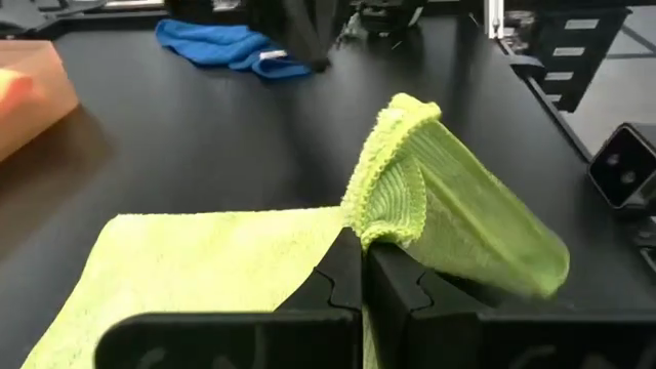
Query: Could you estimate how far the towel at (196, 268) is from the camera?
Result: Around 8.0 in
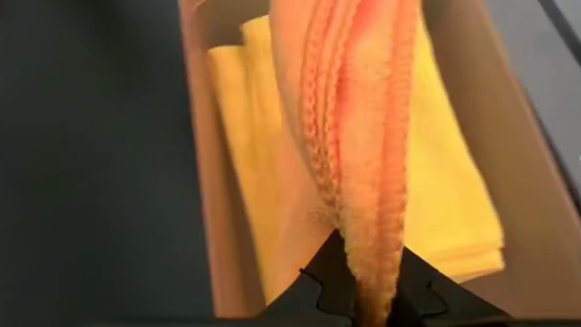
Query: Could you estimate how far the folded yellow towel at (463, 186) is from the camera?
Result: Around 9.3 in
